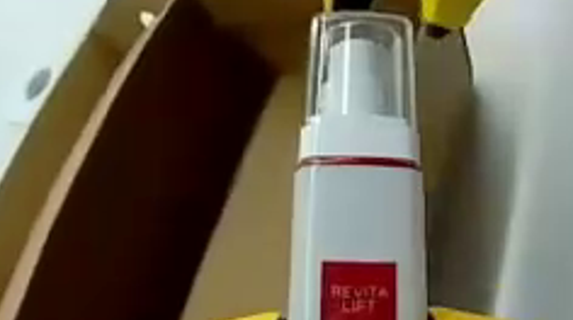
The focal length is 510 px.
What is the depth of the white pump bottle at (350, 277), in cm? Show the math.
Physical size ≈ 2.6 cm
Opposite edges: (292, 277), (423, 277)
Apparent size = 423 − 292 = 131 px
Depth = focal length × physical size / apparent size = 510 × 2.6 / 131 = 10.1 cm
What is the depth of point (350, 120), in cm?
11.1
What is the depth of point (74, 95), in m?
0.36
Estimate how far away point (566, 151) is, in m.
0.25
